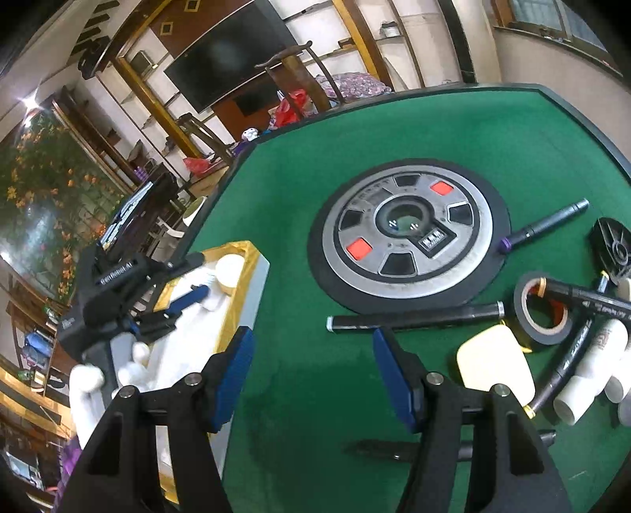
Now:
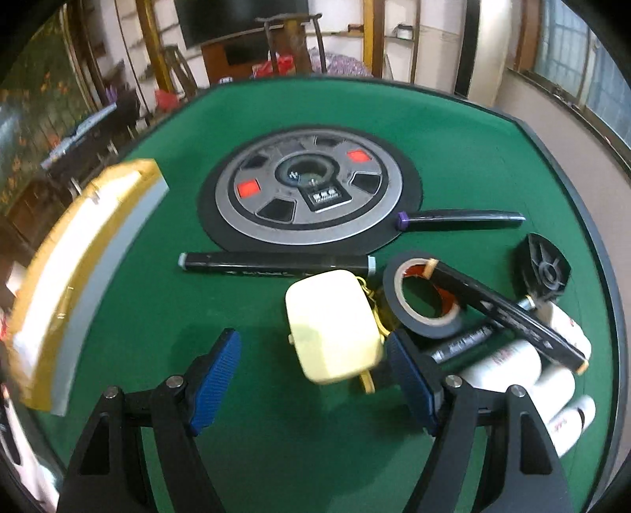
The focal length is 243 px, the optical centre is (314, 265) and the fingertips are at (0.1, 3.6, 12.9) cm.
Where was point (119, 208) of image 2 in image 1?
[235, 298]
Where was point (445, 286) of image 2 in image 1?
[555, 298]
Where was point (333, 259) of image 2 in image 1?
[472, 309]
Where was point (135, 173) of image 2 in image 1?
[238, 260]
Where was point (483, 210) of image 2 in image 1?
[559, 209]
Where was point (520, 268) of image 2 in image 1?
[598, 254]
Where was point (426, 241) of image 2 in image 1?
[526, 257]
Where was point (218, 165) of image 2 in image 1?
[313, 230]
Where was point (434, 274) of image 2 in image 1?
[546, 292]
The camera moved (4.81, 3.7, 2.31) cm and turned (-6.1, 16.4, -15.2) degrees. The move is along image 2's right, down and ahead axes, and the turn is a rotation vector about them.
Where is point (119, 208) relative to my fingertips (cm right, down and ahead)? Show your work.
Same point in image 1: (235, 298)
Lens distortion: too large to triangulate
Depth by eye ≈ 17.6 cm
Right of the camera ≈ -19.1 cm
Down from the camera ≈ -5.6 cm
From the fingertips = (right, down, depth) - fingertips = (-19.1, -5.6, 17.6) - (0.1, 3.6, 12.9) = (-19.2, -9.2, 4.7) cm
Between the fingers? no
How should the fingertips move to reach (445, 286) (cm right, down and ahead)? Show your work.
Same point in image 1: (555, 298)
Lens distortion: too large to triangulate
Depth by eye ≈ 13.7 cm
Right of the camera ≈ 8.3 cm
Down from the camera ≈ 1.3 cm
From the fingertips = (right, down, depth) - fingertips = (8.3, 1.3, 13.7) - (0.1, 3.6, 12.9) = (8.2, -2.3, 0.8) cm
Between the fingers? no
